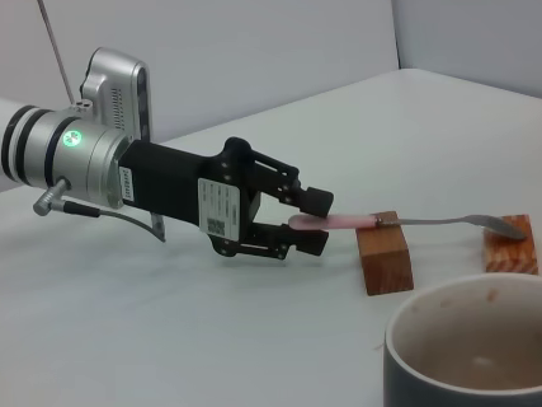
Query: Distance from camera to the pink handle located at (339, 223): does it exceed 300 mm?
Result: Yes.
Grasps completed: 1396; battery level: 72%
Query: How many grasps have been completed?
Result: A total of 1396 grasps have been completed.
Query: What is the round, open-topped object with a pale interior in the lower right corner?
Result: It appears to be a cup or similar round container.
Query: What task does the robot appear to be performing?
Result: The robot appears to be grasping or placing a utensil that rests across wooden blocks.
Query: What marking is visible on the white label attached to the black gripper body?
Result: A square QR-style code
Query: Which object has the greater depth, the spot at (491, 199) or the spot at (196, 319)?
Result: The spot at (491, 199).
